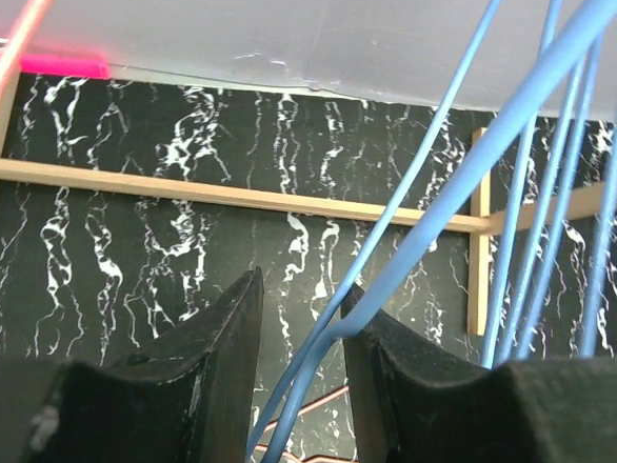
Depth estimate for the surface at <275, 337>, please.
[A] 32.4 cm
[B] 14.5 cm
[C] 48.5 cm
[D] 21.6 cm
C

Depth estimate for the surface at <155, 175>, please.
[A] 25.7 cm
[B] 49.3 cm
B

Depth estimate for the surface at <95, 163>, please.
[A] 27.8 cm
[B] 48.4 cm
B

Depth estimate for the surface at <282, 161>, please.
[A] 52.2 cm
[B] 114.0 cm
A

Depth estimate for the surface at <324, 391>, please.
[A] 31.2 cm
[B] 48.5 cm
B

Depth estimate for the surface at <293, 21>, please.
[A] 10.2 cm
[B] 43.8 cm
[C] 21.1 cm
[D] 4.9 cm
B

